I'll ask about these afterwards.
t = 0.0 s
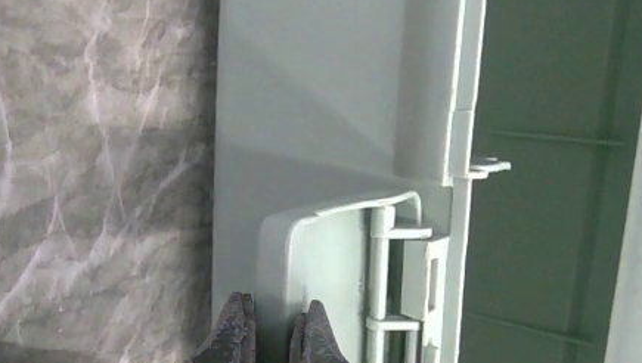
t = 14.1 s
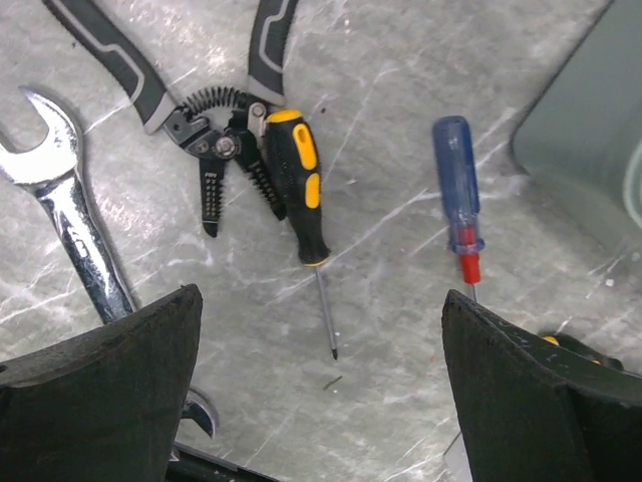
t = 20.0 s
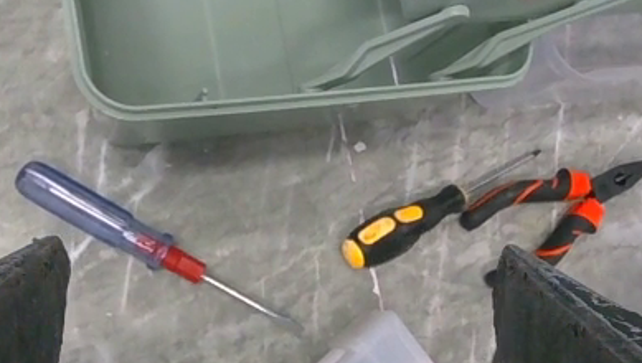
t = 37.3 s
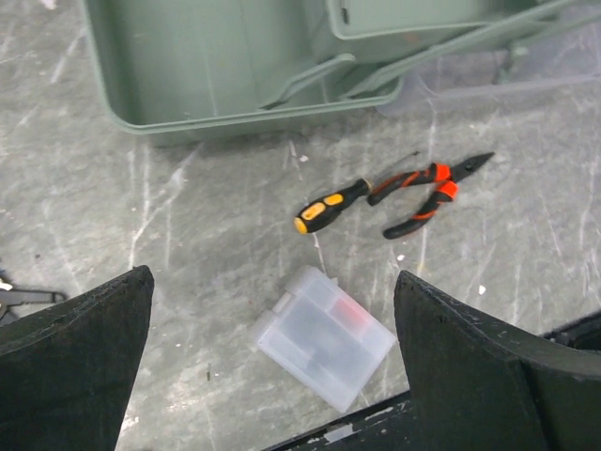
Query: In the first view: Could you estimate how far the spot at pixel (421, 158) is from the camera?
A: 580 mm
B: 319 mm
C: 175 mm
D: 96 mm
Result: C
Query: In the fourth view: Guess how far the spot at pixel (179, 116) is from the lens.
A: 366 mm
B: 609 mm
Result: A
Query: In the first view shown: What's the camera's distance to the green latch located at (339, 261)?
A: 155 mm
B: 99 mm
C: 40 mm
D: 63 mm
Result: A
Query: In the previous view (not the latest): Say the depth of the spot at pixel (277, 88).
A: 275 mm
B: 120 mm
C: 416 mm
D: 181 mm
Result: C
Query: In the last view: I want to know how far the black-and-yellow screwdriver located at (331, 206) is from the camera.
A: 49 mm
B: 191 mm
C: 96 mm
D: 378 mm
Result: D
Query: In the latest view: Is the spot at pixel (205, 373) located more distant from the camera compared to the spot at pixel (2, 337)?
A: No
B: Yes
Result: B
